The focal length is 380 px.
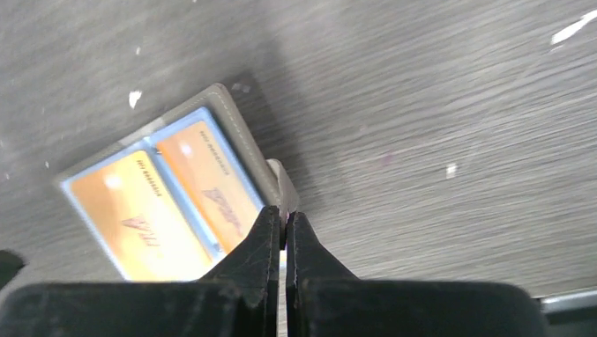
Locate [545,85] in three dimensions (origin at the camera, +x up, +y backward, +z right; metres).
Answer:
(0.041, -0.189, 0.122)

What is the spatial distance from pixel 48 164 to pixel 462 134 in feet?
0.839

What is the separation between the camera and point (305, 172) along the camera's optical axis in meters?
0.223

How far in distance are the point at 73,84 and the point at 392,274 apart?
226 millimetres

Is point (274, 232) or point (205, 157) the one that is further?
point (205, 157)

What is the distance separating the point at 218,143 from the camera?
0.549 ft

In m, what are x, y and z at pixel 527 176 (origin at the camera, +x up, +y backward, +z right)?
(-0.004, -0.206, 0.124)

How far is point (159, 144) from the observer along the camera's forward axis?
0.569ft

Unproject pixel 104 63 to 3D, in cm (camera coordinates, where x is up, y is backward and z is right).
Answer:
(6.0, -21.8, -11.1)

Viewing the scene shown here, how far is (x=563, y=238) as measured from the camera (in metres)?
0.215

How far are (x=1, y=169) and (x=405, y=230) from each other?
269 mm

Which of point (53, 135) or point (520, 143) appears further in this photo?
point (53, 135)

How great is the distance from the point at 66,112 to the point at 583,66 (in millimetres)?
283

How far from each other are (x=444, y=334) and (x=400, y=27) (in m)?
0.182

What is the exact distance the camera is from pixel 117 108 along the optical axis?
226 millimetres

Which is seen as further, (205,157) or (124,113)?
(124,113)

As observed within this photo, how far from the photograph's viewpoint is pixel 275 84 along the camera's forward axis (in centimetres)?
20.8

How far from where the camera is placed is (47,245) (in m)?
0.271

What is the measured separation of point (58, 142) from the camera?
23.9cm

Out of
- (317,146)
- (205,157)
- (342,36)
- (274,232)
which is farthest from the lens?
(317,146)

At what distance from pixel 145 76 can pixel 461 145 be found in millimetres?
179

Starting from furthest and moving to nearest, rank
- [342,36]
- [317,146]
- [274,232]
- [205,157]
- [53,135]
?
[53,135] → [317,146] → [342,36] → [205,157] → [274,232]

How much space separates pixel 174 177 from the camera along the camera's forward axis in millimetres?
176
